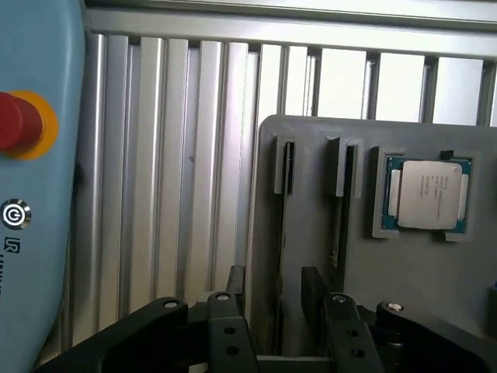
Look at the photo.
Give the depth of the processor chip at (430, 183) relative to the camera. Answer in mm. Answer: 187 millimeters
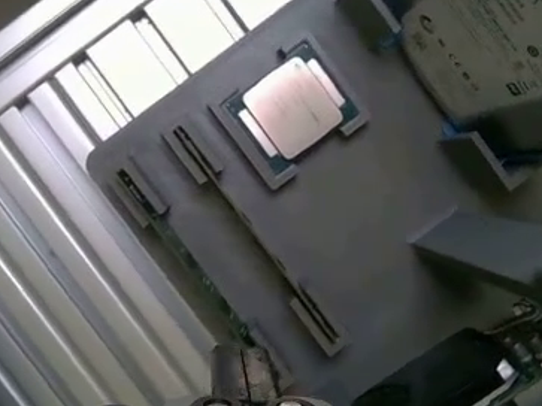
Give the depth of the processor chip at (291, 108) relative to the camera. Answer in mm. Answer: 302 millimeters
